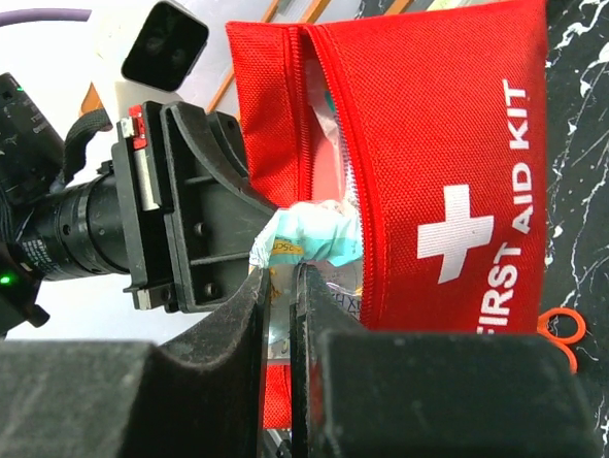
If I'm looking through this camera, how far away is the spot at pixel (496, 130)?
0.151 metres
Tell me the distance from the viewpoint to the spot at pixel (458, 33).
0.153 metres
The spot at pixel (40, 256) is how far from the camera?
0.228 metres
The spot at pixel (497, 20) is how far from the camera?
0.160 metres
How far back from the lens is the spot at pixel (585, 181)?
0.286 metres
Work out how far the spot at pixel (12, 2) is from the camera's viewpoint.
0.498 metres
